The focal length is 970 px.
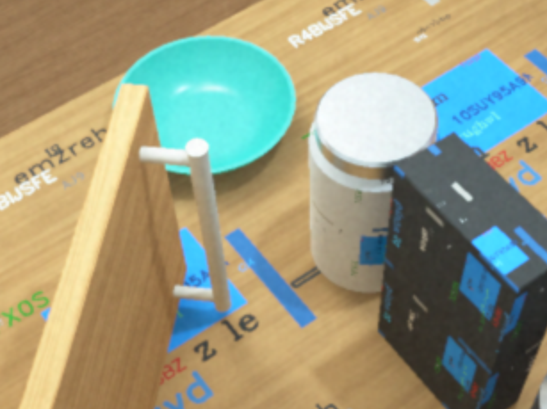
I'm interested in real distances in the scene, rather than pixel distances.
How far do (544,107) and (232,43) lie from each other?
23.4cm

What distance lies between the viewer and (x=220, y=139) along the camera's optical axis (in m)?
0.707

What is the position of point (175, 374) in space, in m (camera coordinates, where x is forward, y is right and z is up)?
(0.601, -0.061, -0.106)

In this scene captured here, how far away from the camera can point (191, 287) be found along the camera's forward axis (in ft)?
2.006

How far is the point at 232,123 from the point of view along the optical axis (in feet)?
2.347

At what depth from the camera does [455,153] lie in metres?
0.480

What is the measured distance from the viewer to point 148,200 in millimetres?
525

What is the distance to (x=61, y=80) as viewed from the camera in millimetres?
1926

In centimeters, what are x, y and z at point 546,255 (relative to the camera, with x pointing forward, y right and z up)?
(44.3, 12.5, -2.3)

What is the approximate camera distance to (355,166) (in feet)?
1.729

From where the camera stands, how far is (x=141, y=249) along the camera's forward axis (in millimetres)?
520

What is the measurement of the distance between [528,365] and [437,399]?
0.070 meters
